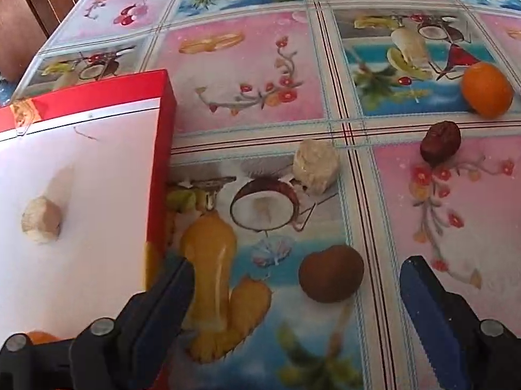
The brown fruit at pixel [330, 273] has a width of 2.7 centimeters.
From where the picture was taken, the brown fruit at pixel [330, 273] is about 12.3 centimeters away.
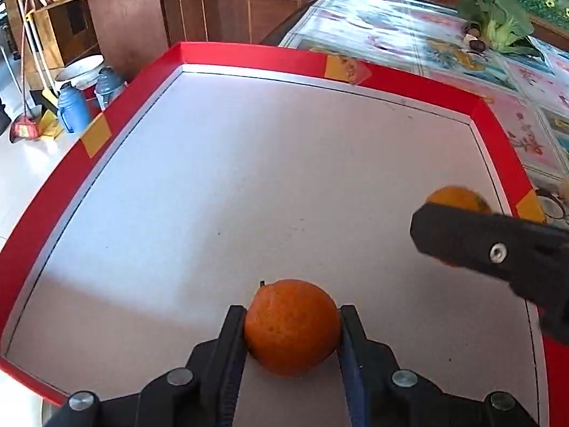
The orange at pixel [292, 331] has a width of 3.2 centimeters.
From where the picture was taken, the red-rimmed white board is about 18.3 centimeters away.
